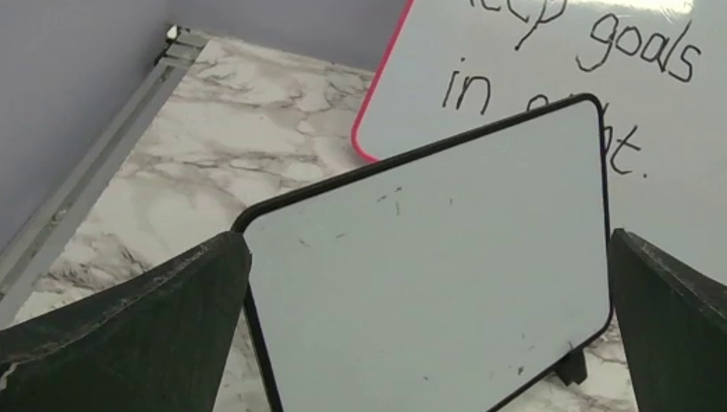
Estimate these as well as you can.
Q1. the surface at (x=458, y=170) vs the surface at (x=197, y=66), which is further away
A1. The surface at (x=197, y=66) is farther.

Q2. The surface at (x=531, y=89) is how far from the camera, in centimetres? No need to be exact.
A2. Its depth is about 57 centimetres.

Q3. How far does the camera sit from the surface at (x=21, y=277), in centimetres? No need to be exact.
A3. That's 50 centimetres.

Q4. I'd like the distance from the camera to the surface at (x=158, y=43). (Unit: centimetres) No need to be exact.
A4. Its depth is about 74 centimetres.

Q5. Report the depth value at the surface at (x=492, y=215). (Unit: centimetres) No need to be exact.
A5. I'd estimate 40 centimetres.

